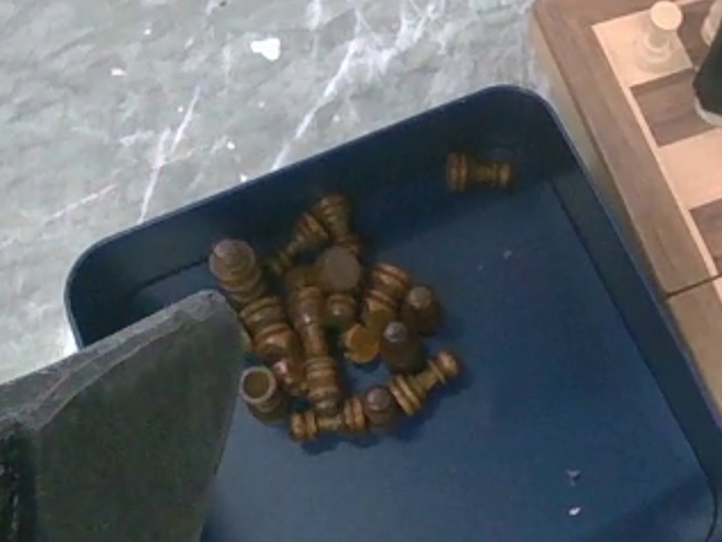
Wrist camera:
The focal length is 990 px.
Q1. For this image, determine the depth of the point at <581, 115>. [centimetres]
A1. 39.6 centimetres.

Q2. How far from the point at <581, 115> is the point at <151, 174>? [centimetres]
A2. 17.9 centimetres.

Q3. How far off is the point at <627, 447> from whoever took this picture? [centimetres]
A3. 37.3 centimetres.

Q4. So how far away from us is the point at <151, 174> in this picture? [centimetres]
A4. 42.9 centimetres.

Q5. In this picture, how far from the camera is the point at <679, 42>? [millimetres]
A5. 402 millimetres.

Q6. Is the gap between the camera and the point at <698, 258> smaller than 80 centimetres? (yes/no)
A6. Yes.

